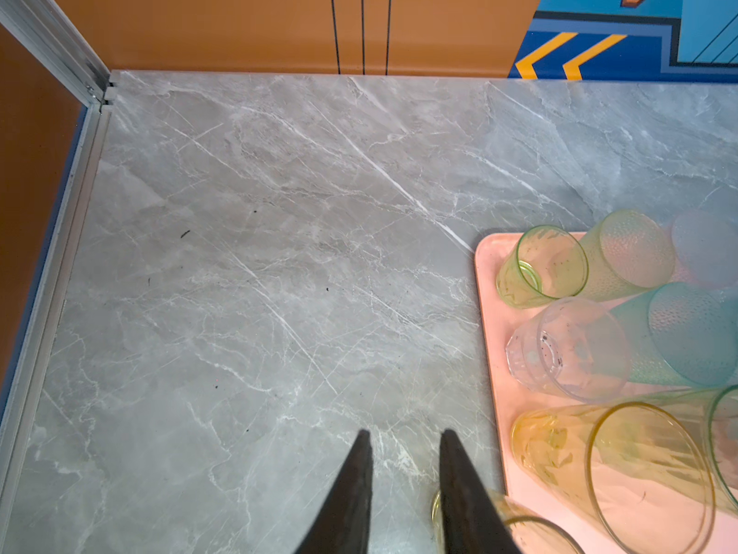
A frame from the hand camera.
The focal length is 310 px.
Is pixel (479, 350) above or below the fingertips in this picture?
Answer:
In the picture, pixel (479, 350) is above the fingertips.
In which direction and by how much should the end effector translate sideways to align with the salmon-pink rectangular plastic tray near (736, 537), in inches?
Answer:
Best guess: 13.1 inches to the right.
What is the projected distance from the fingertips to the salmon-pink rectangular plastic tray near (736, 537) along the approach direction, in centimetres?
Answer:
I'd say 10.4 centimetres.
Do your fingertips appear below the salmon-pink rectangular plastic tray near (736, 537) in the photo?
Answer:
No.
